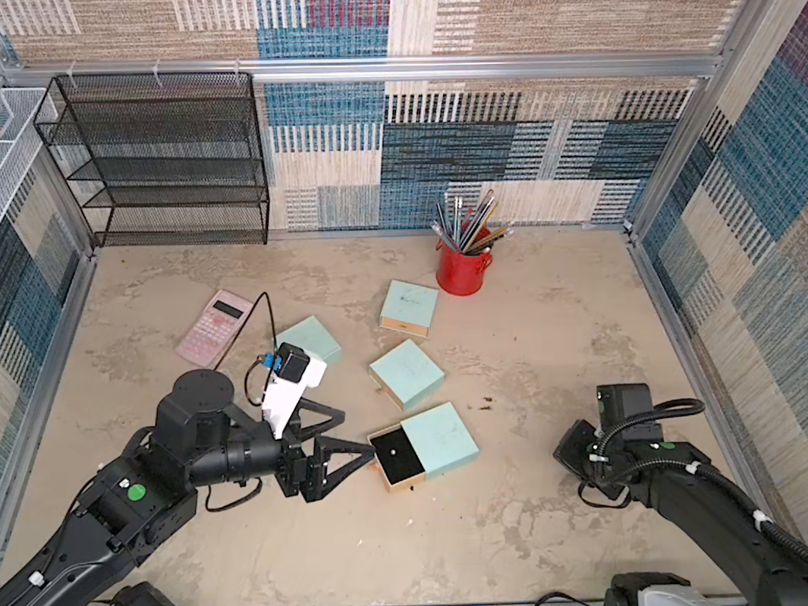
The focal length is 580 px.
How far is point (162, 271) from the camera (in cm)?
117.1
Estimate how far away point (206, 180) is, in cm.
116.9
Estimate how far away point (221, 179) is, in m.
1.160
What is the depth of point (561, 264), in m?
1.177
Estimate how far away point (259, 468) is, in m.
0.592
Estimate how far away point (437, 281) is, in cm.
114.5
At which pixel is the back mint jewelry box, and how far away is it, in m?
(407, 307), 1.073 m
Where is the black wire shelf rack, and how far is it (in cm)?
(163, 154), 110.8 cm
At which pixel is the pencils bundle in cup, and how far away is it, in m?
(469, 233), 1.090 m
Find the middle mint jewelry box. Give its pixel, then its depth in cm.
(406, 374), 97.6 cm
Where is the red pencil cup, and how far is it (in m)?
(460, 274), 1.112 m
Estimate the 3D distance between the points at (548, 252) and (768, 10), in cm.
52.5
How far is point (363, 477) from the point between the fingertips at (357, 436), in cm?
26.8
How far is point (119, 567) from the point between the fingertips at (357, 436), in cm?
27.8
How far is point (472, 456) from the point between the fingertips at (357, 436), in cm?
31.9
